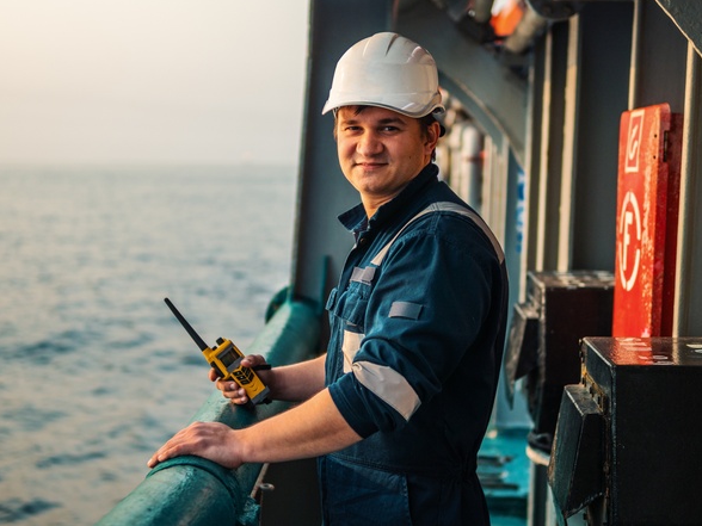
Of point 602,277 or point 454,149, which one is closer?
point 602,277

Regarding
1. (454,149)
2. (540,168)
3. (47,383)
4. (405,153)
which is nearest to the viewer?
(405,153)

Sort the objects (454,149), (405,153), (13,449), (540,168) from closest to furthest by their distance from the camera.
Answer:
1. (405,153)
2. (540,168)
3. (454,149)
4. (13,449)

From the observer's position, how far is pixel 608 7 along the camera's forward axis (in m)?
4.43

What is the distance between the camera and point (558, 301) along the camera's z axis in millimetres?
3727

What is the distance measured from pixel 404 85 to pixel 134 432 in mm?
25707

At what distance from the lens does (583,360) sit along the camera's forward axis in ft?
7.78

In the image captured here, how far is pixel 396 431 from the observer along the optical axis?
7.17ft

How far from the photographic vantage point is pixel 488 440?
25.6 feet

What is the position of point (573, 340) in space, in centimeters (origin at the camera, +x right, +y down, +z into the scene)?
(83, 29, 379)

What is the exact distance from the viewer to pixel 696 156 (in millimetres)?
2400

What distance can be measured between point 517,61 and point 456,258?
16.2ft

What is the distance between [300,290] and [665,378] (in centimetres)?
233

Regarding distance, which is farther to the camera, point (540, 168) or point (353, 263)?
point (540, 168)

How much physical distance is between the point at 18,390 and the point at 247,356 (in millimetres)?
31045

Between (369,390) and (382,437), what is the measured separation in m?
0.33

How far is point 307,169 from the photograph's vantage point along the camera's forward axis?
13.8 feet

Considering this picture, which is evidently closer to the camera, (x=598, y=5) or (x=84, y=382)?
(x=598, y=5)

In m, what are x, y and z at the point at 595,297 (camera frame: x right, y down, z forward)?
(0.89, 0.13, 3.69)

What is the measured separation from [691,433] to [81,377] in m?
34.6

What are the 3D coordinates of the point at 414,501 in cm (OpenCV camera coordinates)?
(14, 52, 221)

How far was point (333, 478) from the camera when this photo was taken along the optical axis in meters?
2.36

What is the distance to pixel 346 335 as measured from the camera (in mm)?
2312
